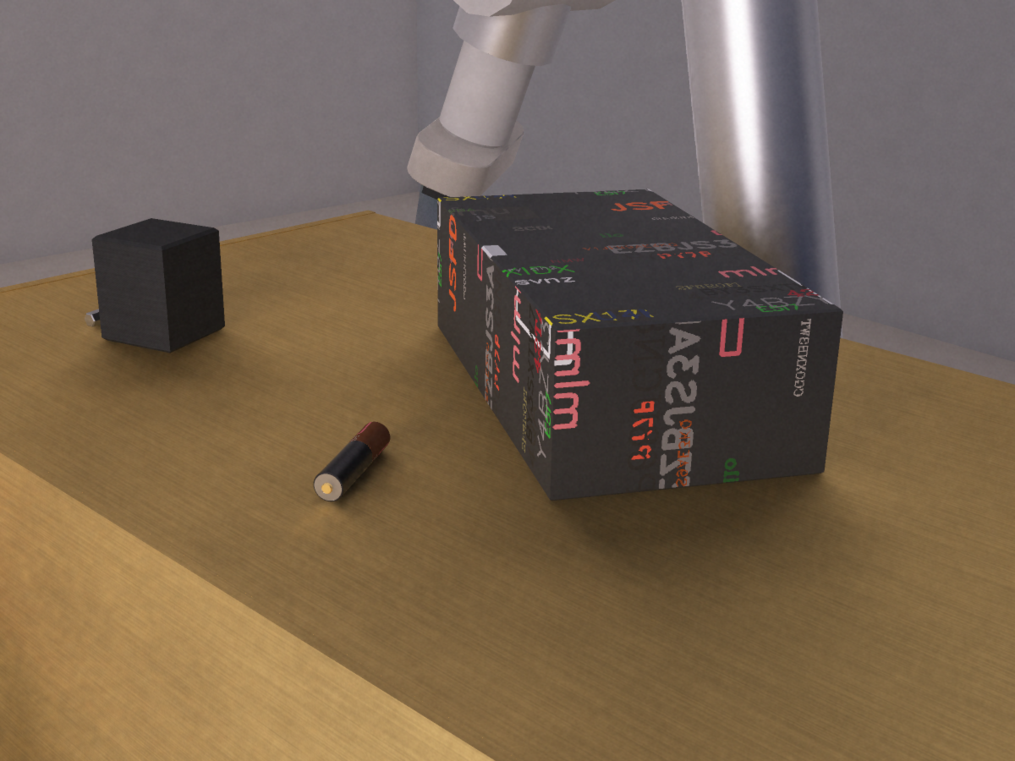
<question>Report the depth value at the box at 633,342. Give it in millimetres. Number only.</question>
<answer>403</answer>
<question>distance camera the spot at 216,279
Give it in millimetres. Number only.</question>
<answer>558</answer>
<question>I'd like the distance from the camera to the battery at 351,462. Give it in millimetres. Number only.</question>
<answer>420</answer>
